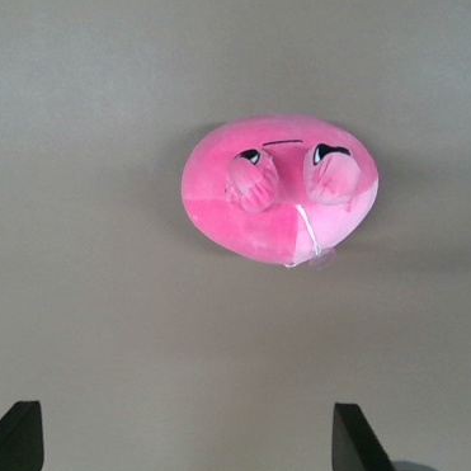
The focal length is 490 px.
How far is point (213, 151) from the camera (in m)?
0.449
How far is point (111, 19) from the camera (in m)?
0.525
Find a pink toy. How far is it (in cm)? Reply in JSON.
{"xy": [281, 191], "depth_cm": 41.7}
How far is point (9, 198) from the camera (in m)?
0.579
